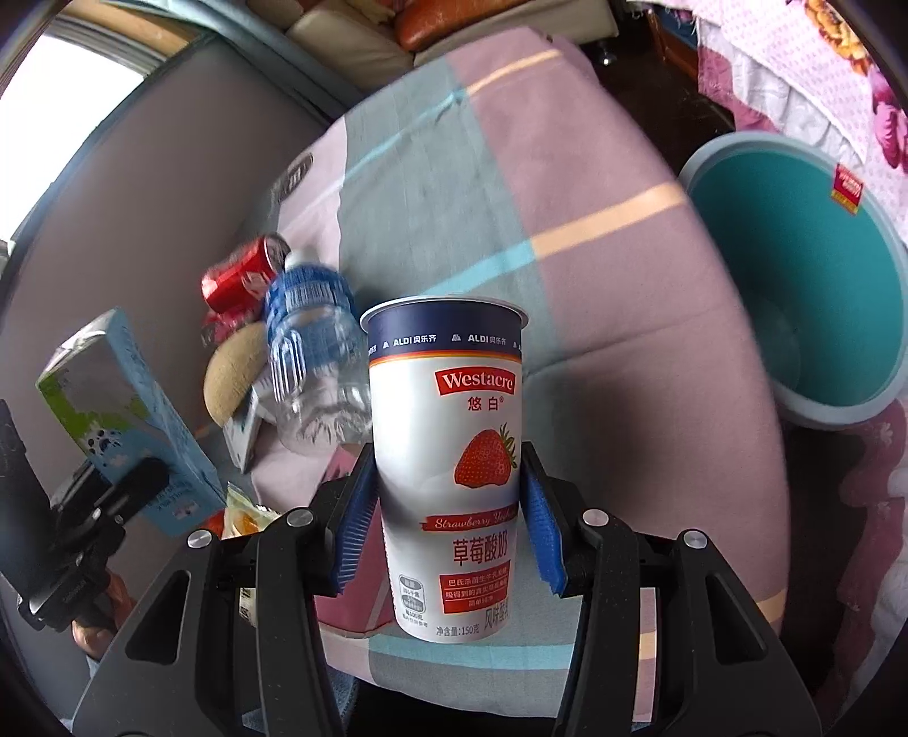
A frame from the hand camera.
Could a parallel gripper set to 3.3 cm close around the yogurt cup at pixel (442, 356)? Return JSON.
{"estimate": false}
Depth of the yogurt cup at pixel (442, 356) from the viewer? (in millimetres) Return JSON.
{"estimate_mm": 98}
